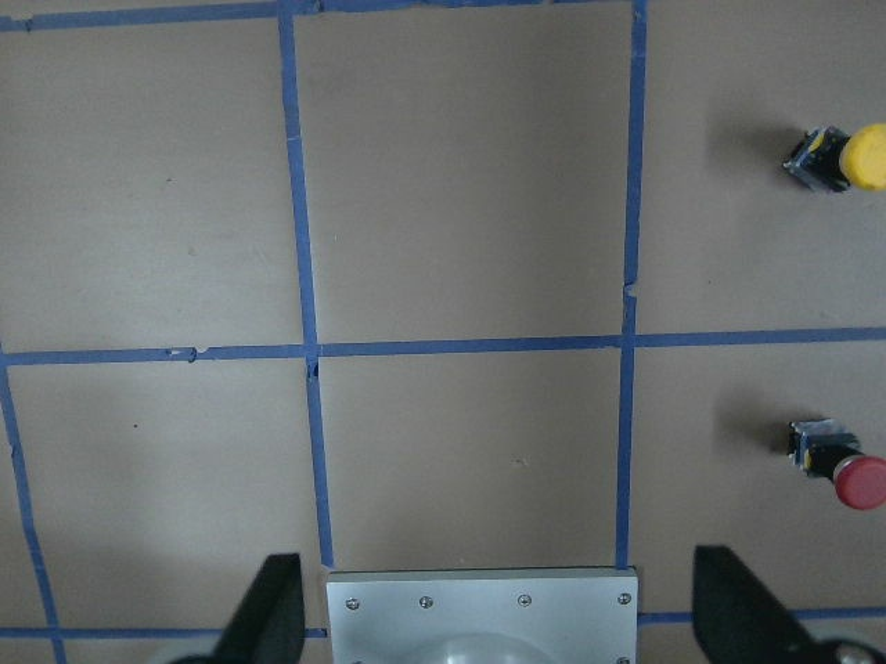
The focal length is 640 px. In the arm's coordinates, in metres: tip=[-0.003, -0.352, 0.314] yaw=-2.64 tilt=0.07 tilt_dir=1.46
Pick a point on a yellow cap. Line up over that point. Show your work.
Yellow cap: at (863, 158)
Spot straight below the gripper: (479, 335)
Gap right in the picture ~ 0.222 m
Gap up in the picture ~ 0.116 m
Picture right, in the arm's axes = (cos(yaw), sin(yaw)) = (cos(-2.64), sin(-2.64)) = (-0.877, -0.481)
Picture up, in the arm's axes = (-sin(yaw), cos(yaw)) = (0.481, -0.877)
Move = gap right * picture right + gap up * picture up = 0.222 * (-0.877, -0.481) + 0.116 * (0.481, -0.877) = (-0.139, -0.209) m
Goal = tip + move = (-0.003, -0.352) + (-0.139, -0.209) = (-0.142, -0.561) m
Distance to move = sqrt((-0.139)**2 + (-0.209)**2) = 0.251 m
Lined up before moving (within 0.02 m)? 0.251 >= 0.02, so no
